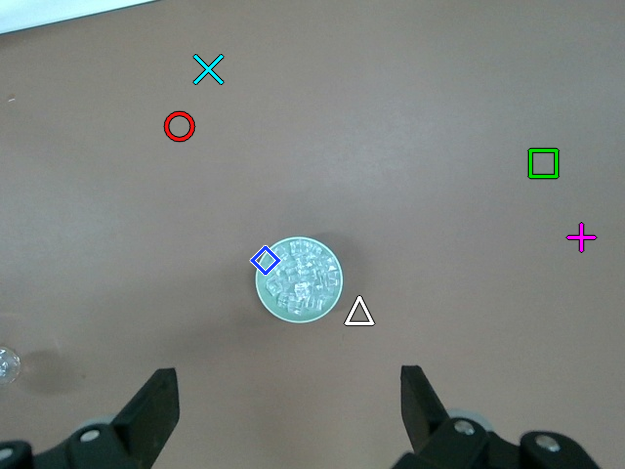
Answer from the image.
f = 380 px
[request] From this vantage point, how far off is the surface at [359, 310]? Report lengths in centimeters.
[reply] 63.5 centimeters
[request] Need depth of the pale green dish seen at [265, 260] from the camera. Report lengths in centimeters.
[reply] 58.8 centimeters
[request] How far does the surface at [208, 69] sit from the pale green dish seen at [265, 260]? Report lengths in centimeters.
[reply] 32.4 centimeters
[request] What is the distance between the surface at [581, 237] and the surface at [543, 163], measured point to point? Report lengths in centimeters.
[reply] 13.7 centimeters
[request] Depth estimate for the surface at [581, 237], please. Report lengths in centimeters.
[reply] 61.3 centimeters
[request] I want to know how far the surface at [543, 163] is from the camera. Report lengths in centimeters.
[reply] 60.4 centimeters
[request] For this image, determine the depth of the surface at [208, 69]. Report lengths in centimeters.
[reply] 60.6 centimeters
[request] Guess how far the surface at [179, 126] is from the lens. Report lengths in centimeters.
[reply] 61.6 centimeters
